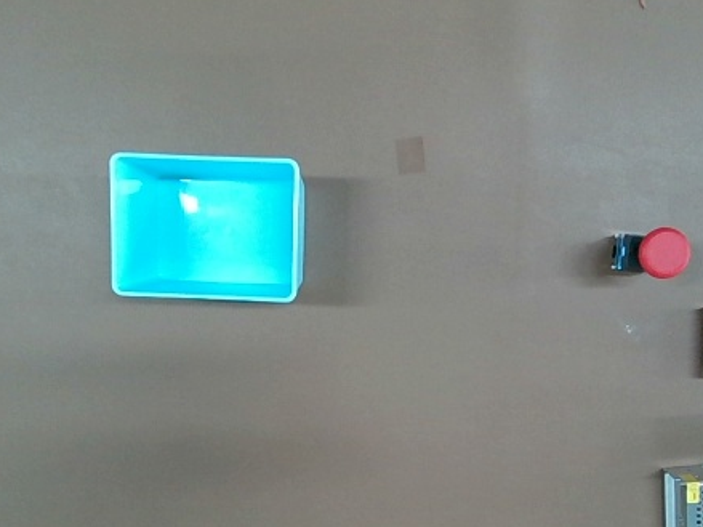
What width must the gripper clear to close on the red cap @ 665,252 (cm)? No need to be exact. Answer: About 4 centimeters
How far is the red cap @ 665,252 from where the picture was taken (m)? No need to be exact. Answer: About 0.47 meters
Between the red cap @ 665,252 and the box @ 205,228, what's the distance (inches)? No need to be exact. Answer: About 15 inches
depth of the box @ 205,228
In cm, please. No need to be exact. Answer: About 54 centimeters
